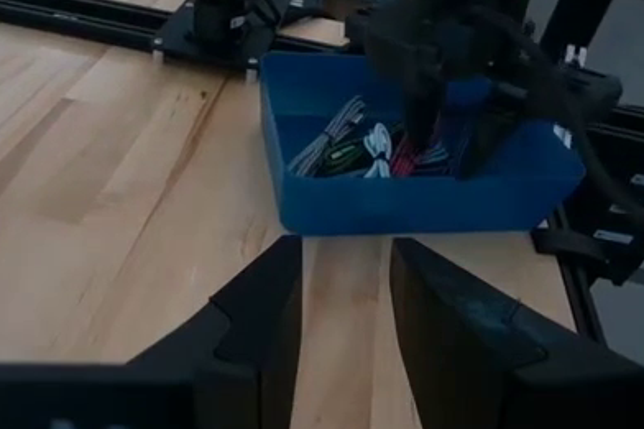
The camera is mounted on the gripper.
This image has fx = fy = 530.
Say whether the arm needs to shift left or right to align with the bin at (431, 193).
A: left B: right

B

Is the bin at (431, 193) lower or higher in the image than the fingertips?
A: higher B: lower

A

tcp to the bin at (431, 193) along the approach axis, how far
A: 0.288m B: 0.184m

A

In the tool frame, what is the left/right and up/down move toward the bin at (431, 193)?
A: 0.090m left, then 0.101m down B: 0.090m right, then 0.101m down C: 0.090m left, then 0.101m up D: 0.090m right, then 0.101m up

B

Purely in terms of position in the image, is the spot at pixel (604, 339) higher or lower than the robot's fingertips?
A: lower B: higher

A

